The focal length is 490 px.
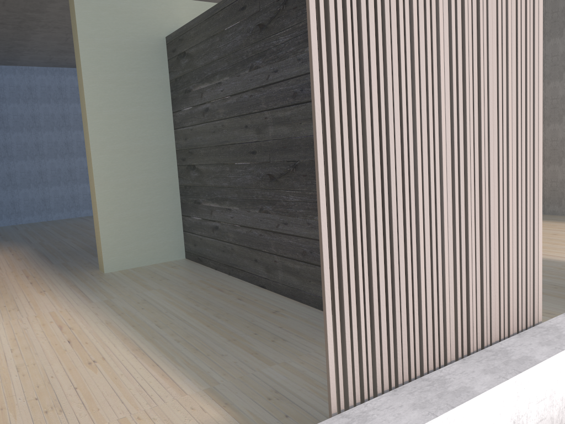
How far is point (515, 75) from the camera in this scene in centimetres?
178

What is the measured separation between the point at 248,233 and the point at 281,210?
0.53 metres

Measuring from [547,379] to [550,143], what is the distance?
16.9 feet

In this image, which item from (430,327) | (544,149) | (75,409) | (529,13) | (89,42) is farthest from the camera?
(544,149)

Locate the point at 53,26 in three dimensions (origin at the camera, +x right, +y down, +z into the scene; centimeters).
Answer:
(-293, -237, 625)

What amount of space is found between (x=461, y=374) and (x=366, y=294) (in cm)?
45

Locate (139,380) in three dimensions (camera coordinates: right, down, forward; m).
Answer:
(-0.66, 0.78, 2.27)

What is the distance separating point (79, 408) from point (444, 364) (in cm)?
148

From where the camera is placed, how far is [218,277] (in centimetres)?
407

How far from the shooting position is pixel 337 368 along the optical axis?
56.4 inches

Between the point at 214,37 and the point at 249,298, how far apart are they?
2029 mm

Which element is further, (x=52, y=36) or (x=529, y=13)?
(x=52, y=36)

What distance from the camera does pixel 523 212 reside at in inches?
73.8

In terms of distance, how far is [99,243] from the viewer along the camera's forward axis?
452 cm

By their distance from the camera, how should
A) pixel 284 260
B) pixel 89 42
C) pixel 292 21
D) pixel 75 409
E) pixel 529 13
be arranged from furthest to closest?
pixel 89 42
pixel 284 260
pixel 292 21
pixel 75 409
pixel 529 13

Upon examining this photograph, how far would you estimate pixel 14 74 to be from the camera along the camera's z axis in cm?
854

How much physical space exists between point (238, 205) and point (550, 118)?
14.2ft

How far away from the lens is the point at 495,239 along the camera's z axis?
179 cm

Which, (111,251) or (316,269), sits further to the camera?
(111,251)

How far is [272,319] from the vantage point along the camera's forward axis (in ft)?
9.74

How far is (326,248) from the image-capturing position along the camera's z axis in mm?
1351

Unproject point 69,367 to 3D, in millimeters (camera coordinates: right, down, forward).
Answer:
(-1069, 781, 2459)

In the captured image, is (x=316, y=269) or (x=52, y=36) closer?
(x=316, y=269)
